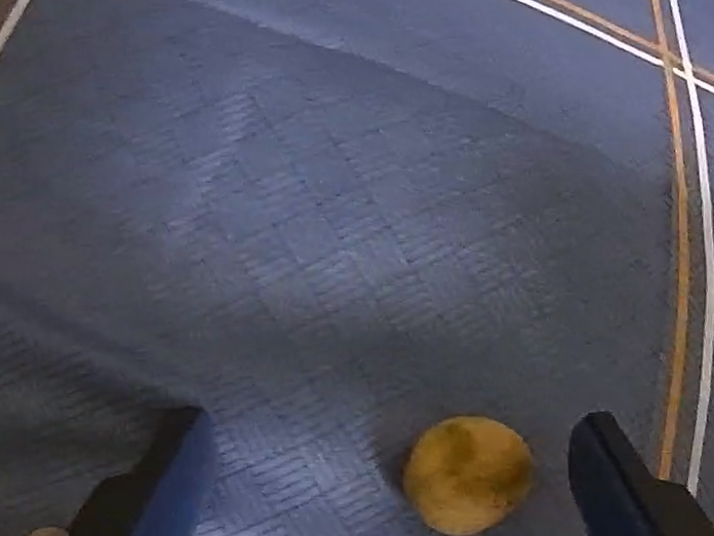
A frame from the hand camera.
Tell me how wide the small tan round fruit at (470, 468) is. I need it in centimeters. 2.5 centimeters.
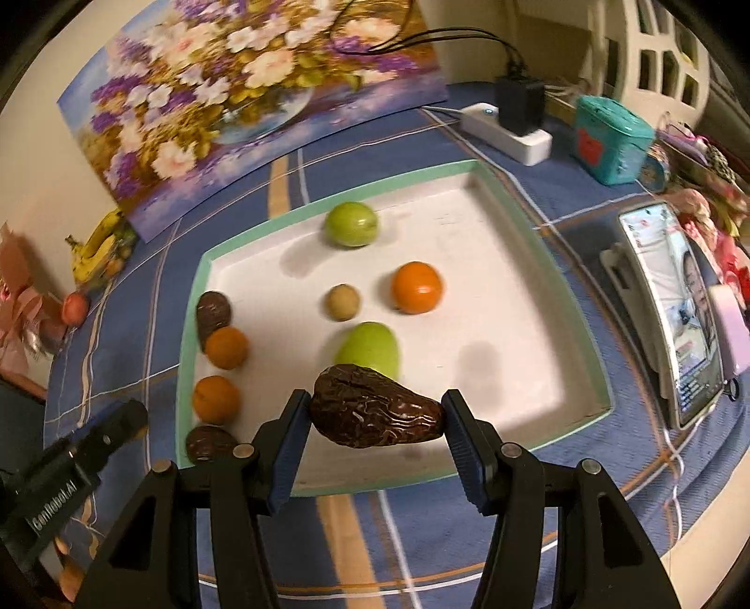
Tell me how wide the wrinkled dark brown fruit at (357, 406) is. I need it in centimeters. 2.8 centimeters.
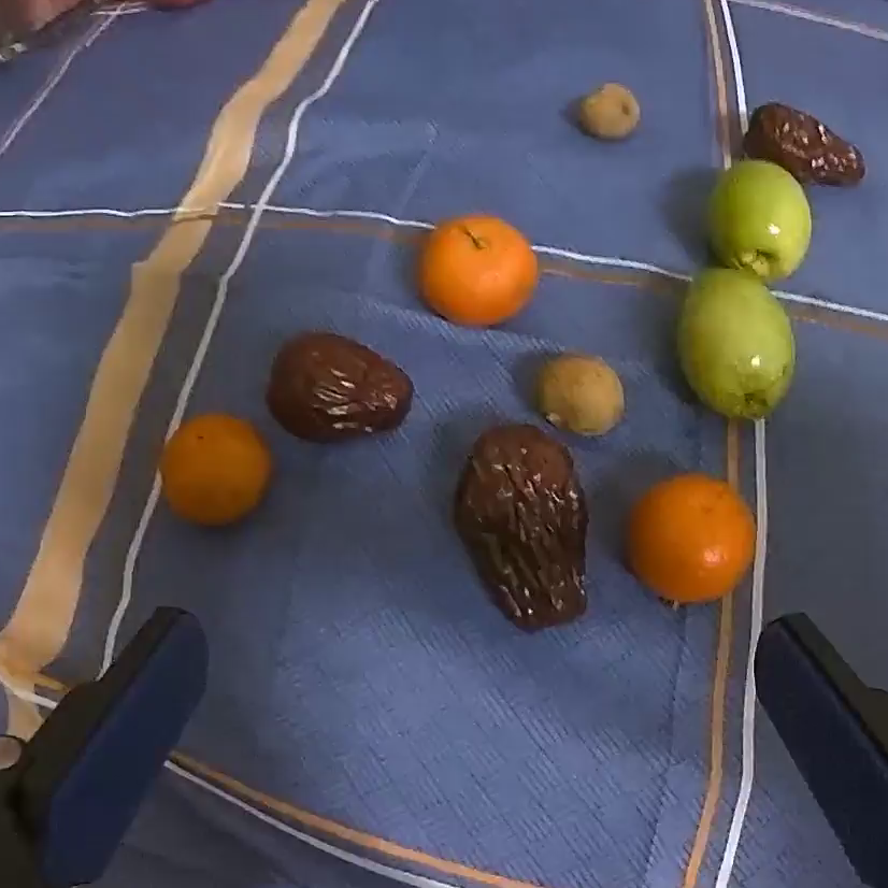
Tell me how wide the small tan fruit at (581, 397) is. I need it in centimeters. 2.5 centimeters.
